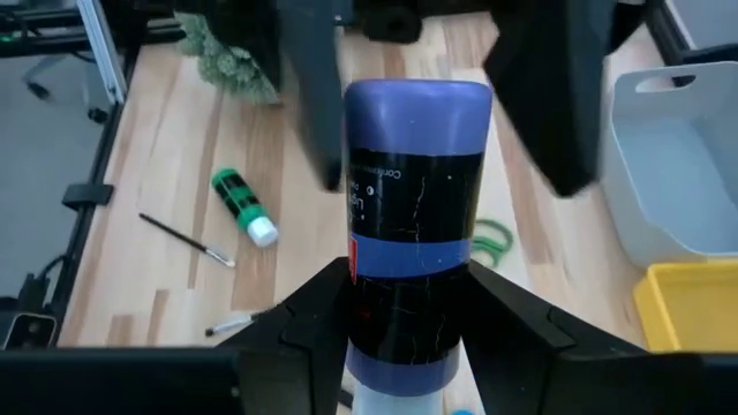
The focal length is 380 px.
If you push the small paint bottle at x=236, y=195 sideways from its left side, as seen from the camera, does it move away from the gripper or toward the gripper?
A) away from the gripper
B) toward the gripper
B
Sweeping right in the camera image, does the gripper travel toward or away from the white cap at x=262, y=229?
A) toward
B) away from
B
